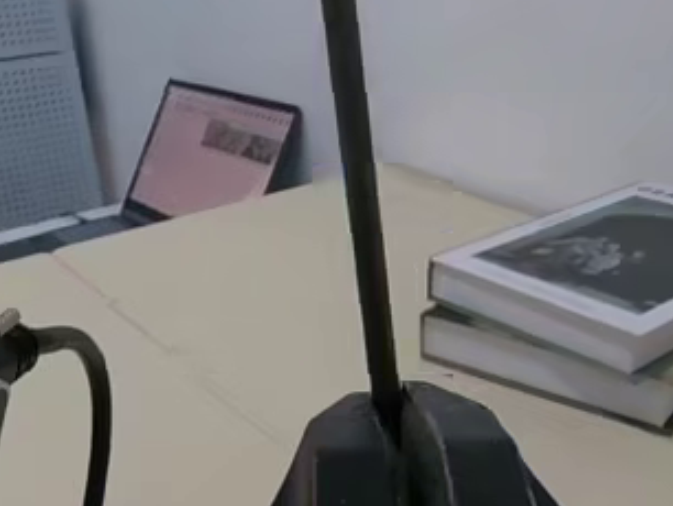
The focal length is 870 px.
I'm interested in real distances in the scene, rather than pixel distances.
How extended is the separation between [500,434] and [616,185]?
26.51 inches

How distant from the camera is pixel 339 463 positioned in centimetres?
7.6

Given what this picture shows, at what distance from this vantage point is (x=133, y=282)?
0.695 meters

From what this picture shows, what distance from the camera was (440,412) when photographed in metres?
0.084

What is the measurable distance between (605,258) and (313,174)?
55.5 centimetres

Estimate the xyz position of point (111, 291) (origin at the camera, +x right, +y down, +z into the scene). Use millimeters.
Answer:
(-177, 31, 678)

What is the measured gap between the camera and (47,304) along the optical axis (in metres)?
0.662

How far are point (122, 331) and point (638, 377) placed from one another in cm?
34.7

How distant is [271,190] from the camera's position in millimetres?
1044

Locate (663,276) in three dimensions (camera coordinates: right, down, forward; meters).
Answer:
(0.187, 0.014, 0.504)

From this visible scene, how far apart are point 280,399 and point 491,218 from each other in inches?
12.99

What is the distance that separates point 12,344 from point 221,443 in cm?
31.4

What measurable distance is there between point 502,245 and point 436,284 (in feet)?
0.165

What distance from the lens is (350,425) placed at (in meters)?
0.084

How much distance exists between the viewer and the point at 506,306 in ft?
1.645

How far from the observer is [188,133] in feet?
3.871

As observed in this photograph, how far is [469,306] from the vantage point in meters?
0.525

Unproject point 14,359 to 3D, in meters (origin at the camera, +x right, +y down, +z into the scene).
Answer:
(-0.065, 0.021, 0.170)
